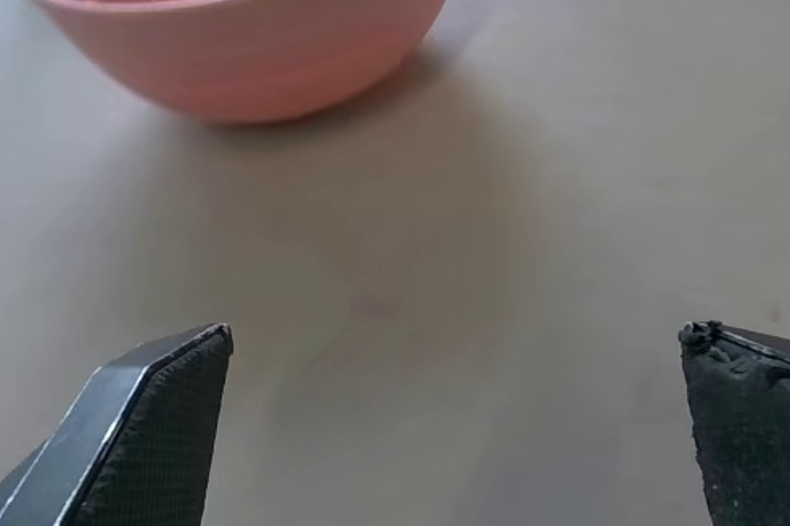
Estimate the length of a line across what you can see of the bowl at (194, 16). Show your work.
Actual size: about 9.9 cm
Opposite edges: (50, 16), (436, 16)
Size in pixels = 436 - 50 = 386 px
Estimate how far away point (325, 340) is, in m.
0.14
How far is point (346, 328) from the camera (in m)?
0.14
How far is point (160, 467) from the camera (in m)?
0.07
